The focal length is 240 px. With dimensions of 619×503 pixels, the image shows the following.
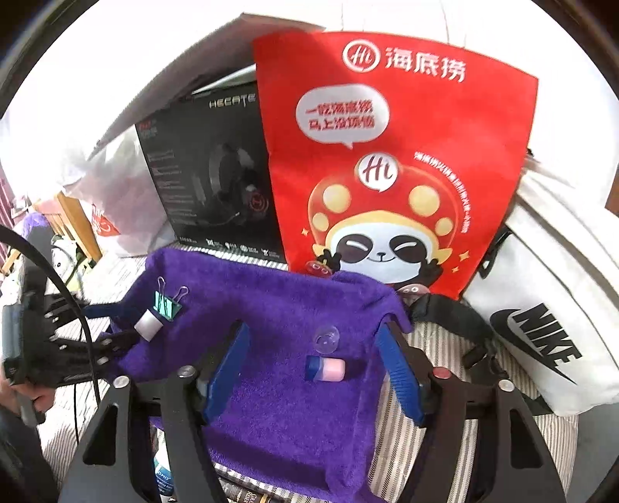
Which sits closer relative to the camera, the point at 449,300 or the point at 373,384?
the point at 373,384

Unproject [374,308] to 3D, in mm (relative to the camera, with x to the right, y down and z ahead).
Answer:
(63, 48, 239)

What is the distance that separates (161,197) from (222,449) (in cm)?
34.6

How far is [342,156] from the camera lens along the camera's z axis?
0.19 metres

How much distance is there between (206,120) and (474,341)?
1.258 feet

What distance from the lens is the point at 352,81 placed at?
0.14 metres

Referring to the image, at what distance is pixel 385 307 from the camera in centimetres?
22.8

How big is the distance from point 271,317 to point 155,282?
7.45 inches

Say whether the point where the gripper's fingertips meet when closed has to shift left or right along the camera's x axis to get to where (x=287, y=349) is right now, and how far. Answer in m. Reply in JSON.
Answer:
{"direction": "left", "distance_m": 0.030}

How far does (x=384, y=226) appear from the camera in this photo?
0.21 meters

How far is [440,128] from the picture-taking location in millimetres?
143

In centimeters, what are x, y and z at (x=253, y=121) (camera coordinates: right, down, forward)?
(-5.9, -13.5, 19.4)

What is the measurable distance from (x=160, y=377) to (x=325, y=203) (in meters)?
0.27

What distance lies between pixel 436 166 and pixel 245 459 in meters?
0.30

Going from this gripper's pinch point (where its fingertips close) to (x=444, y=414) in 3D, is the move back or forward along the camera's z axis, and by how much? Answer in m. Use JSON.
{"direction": "back", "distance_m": 0.078}

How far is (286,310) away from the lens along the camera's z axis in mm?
271

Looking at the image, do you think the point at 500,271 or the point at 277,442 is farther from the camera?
the point at 500,271

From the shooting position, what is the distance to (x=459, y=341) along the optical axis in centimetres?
23.2

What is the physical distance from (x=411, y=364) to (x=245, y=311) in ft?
0.75

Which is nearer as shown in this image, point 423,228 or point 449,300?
point 423,228

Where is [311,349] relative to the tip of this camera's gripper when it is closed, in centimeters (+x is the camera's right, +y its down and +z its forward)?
(-0.4, 5.4, 10.8)

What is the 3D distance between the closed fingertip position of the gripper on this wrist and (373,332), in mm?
124

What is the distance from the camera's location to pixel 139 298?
0.27 metres

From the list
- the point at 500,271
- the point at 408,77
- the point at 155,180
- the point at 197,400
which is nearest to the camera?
the point at 197,400

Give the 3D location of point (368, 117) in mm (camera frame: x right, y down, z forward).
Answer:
(42, -112, 156)

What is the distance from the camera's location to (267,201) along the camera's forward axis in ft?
0.85

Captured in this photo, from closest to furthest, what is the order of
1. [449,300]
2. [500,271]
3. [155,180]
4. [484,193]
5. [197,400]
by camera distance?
[197,400], [484,193], [500,271], [449,300], [155,180]
